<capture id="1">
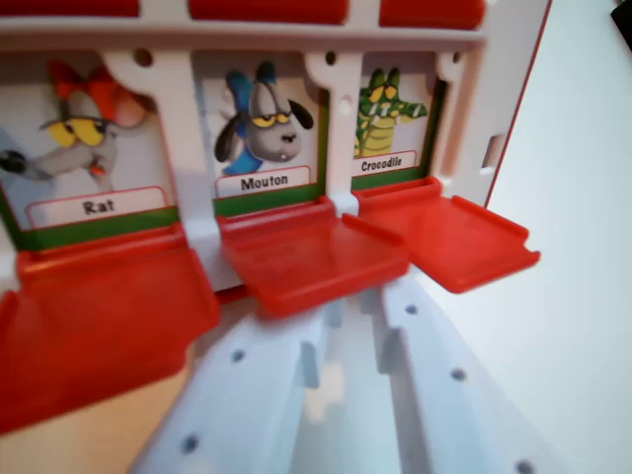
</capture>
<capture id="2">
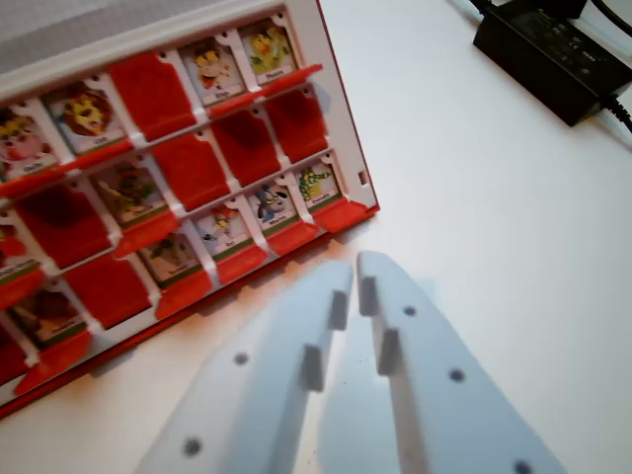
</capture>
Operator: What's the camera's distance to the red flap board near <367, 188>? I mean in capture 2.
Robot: The distance from the camera to the red flap board near <367, 188> is 220mm.
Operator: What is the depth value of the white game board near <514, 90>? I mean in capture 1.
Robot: Along the camera's viewing axis, the white game board near <514, 90> is 82mm out.
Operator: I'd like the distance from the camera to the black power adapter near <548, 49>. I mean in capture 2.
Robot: The camera sees the black power adapter near <548, 49> at a depth of 263mm.
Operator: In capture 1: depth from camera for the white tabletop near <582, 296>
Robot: The camera's distance to the white tabletop near <582, 296> comes out to 124mm.
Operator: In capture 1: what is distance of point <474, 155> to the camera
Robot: Point <474, 155> lies at roughly 88mm from the camera.
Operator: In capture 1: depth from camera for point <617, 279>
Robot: The distance between the lens and point <617, 279> is 133mm.
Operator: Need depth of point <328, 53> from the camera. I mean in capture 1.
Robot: The camera sees point <328, 53> at a depth of 64mm.
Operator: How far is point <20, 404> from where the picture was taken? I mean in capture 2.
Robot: The camera is separated from point <20, 404> by 175mm.
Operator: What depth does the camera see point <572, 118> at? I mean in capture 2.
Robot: Looking through the camera, point <572, 118> is about 267mm away.
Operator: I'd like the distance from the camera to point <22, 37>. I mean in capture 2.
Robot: From where the picture was taken, point <22, 37> is about 139mm away.
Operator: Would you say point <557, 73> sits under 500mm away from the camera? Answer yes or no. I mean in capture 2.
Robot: Yes.
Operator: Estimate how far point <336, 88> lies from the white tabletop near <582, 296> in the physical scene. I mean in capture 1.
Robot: distance from the white tabletop near <582, 296> to point <336, 88> is roughly 120mm
